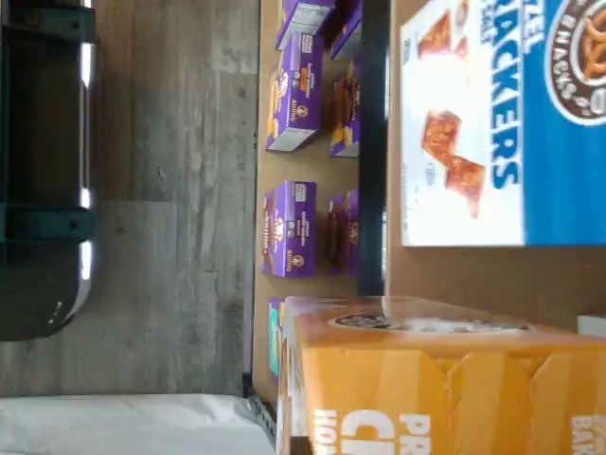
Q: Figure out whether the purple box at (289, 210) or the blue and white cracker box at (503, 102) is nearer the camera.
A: The closer one is the blue and white cracker box.
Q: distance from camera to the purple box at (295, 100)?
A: Somewhere near 82.1 cm.
